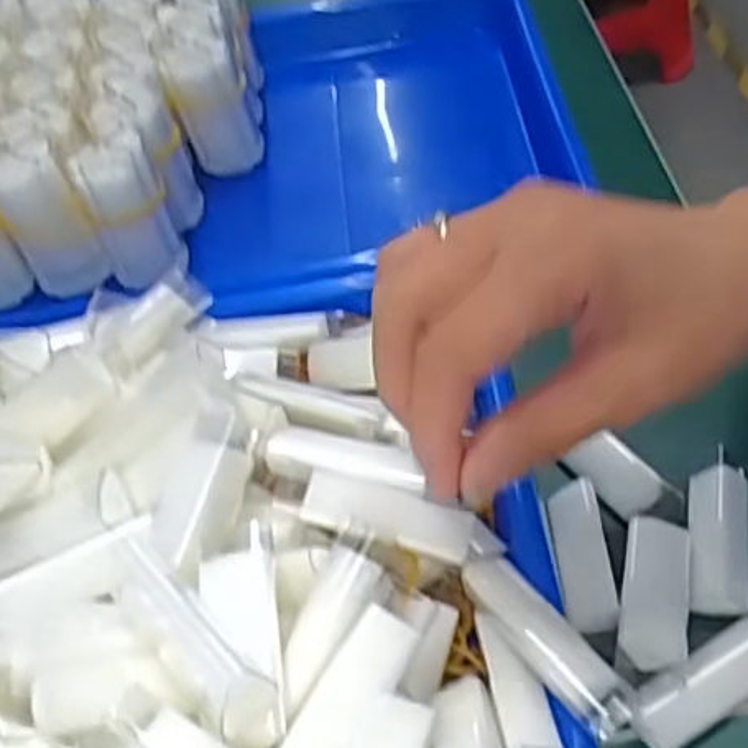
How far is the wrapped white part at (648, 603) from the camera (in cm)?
32.6
